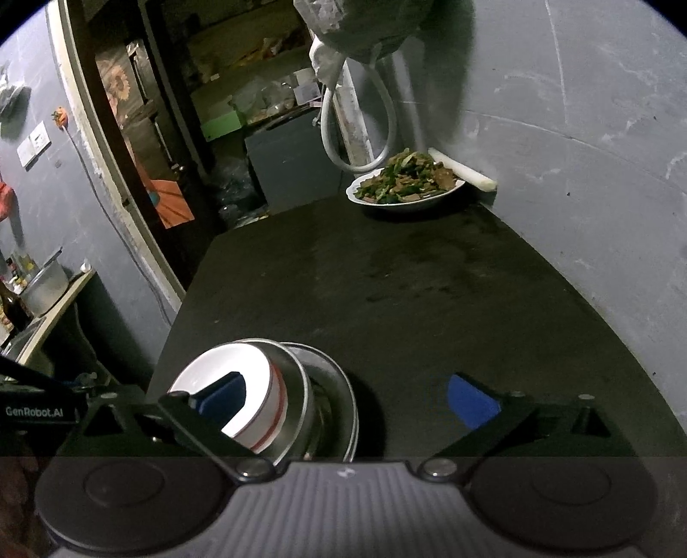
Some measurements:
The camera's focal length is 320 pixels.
Input: Give me the range from the camera to the spot at (239, 189).
A. 2.27 meters
B. 3.21 meters
C. 1.60 meters
Output: C
Input: How far from the camera would you say the spot at (345, 183) is?
A. 2.50 meters
B. 1.14 meters
C. 5.46 meters
D. 0.52 meters
Output: B
Input: what is distance of the spot at (245, 43) to the camera
A. 6.63 meters
B. 3.02 meters
C. 14.57 meters
D. 1.38 meters
Output: D
Input: What's the depth of the spot at (275, 421) in this frame?
A. 0.17 meters
B. 0.11 meters
C. 0.38 meters
D. 0.25 meters
Output: A
Input: Report the depth value at the spot at (298, 37).
A. 1.40 meters
B. 4.96 meters
C. 2.64 meters
Output: A
